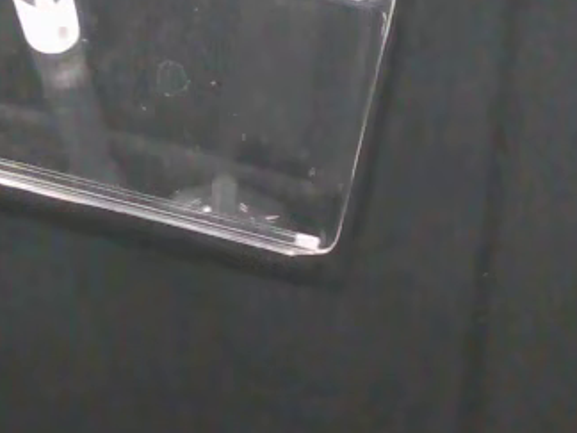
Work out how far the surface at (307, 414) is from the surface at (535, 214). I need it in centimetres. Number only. 9.5
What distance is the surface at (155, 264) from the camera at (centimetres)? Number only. 32.2
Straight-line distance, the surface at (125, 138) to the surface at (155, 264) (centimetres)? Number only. 4.1
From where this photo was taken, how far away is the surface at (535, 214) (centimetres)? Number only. 33.7
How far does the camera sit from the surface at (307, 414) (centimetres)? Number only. 31.2
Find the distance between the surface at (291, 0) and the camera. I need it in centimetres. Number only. 35.1
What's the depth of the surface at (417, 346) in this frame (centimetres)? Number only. 32.1
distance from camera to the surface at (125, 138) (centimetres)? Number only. 33.2
